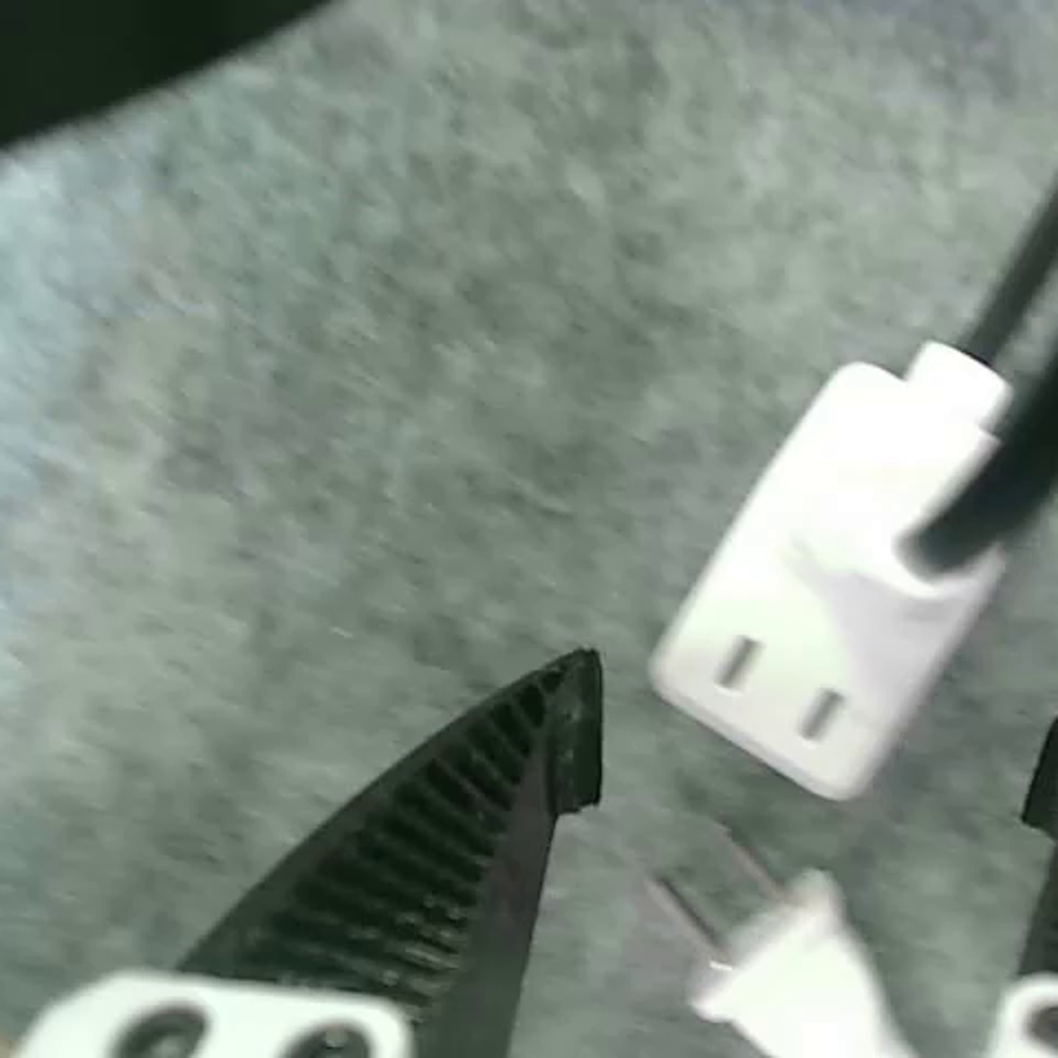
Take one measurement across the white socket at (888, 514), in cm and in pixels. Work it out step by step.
True span ≈ 6.4 cm
Opposite edges: (742, 746), (983, 366)
Span in the image = sqrt((983 - 742)^2 + (746 - 366)^2) = 450 px
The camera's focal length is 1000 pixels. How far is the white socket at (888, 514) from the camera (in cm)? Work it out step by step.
Distance from the camera = focal length * true span / span in the image = 1000 * 6.4 / 450 = 14.2 cm
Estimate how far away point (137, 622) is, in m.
0.158
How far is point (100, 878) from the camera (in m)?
0.164
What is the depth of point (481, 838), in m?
0.097
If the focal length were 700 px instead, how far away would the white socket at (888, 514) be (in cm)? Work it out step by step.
Distance from the camera = focal length * true span / span in the image = 700 * 6.4 / 450 = 10.0 cm
